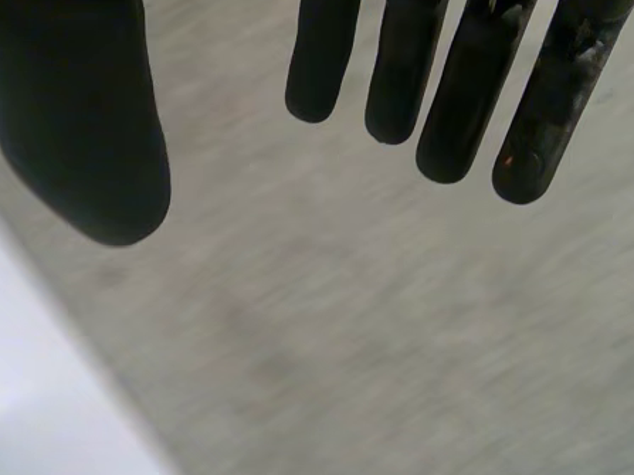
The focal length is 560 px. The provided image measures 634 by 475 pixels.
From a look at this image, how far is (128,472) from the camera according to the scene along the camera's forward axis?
59.2cm

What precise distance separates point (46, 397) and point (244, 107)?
0.349 meters

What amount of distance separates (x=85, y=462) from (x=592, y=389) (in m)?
0.507

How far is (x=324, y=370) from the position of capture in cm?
58.9

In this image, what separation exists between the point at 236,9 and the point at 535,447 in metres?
0.551

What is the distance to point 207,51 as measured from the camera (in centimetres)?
58.3

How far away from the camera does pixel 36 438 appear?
51.3cm

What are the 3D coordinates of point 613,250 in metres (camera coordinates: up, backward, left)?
(-0.013, -0.555, -0.300)

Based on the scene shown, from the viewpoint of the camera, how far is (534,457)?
0.575 metres

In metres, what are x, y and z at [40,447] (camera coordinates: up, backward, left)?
(-0.187, -0.509, 0.246)

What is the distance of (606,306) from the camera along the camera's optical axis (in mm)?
559

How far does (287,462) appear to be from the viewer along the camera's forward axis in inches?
23.51

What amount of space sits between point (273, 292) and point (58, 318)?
9.24 inches

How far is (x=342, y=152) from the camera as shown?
1.885 ft

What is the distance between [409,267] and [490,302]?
0.296ft

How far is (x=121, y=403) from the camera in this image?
609 mm

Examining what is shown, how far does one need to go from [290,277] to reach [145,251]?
156 millimetres

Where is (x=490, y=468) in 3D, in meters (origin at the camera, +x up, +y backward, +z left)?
(-0.240, -0.580, -0.180)
